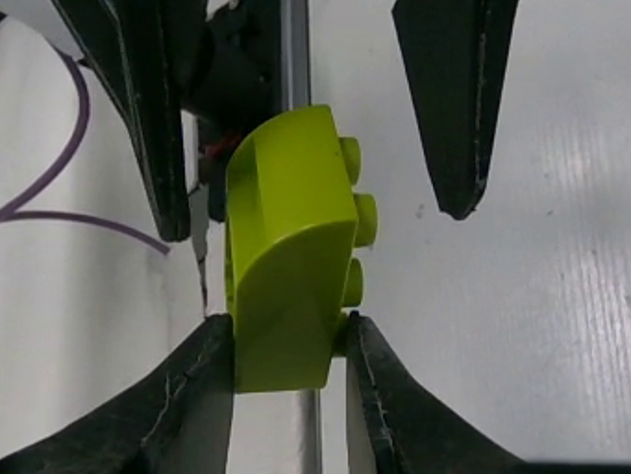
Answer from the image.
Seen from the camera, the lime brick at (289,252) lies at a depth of 0.119 m.
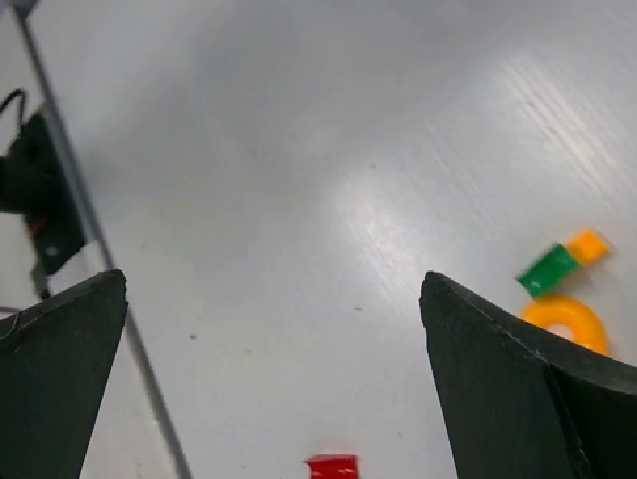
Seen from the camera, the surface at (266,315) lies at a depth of 0.412 m.
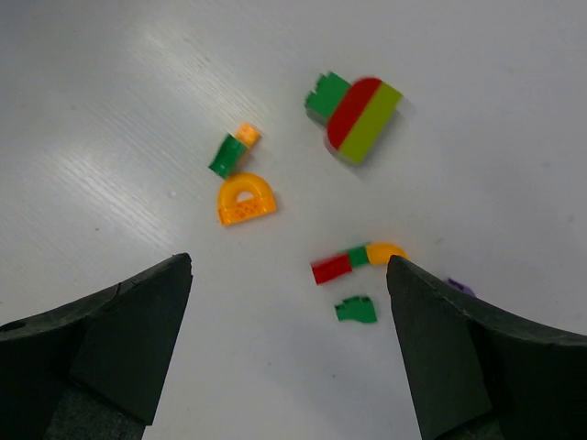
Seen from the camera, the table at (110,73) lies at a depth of 0.296 m.
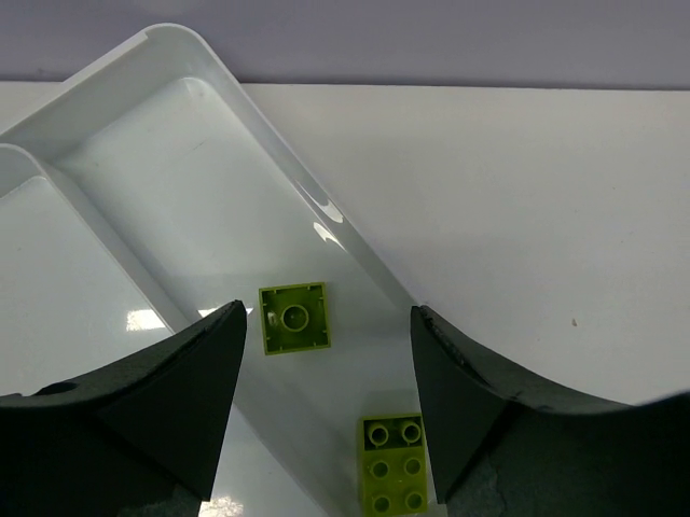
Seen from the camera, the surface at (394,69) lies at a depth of 0.235 m.
